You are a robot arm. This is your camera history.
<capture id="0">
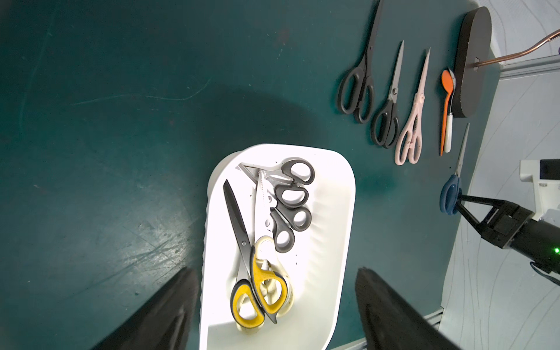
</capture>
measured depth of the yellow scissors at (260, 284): 0.24 m
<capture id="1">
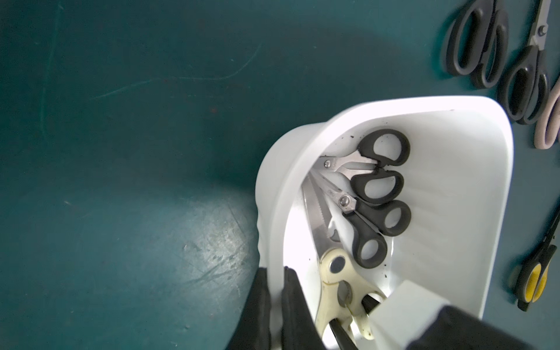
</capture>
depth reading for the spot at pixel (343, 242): 0.17 m
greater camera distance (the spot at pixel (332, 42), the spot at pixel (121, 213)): the spot at pixel (332, 42)
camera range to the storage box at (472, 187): 0.14 m
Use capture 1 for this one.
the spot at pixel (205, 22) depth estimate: 0.12 m
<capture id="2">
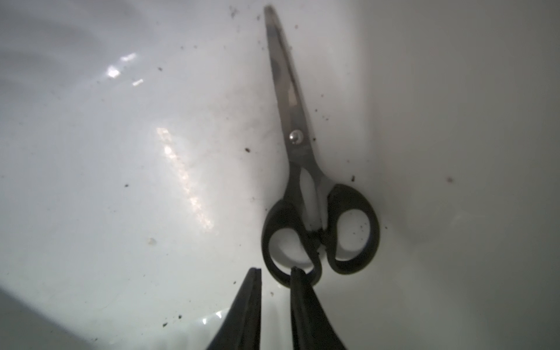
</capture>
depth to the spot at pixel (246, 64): 0.07 m
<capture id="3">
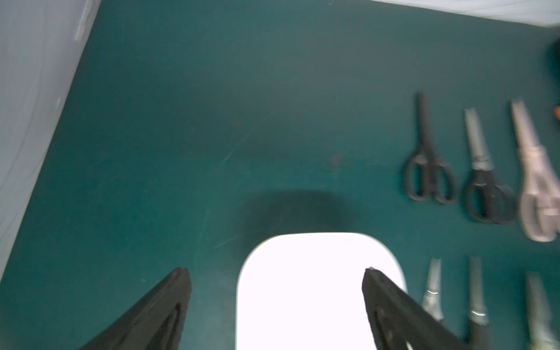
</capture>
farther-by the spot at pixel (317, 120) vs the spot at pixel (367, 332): 0.07 m
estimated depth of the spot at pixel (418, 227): 0.28 m
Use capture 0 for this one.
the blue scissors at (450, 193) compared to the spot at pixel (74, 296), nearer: the spot at pixel (74, 296)
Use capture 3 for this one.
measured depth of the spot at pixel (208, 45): 0.32 m
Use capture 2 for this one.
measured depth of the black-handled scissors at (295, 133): 0.08 m
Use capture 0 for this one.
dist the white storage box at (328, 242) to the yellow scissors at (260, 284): 0.10 m
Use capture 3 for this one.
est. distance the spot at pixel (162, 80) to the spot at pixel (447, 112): 0.46 m
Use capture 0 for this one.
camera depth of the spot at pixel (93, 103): 0.15 m
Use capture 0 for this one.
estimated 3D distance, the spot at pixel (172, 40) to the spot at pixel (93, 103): 0.08 m
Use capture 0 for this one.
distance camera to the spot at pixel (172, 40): 0.17 m
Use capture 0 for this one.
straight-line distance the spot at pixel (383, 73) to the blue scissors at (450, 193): 0.25 m
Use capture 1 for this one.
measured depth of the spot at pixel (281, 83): 0.14 m
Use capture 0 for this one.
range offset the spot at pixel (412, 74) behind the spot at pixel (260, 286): 0.12 m
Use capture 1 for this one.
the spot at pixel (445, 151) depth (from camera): 0.14 m
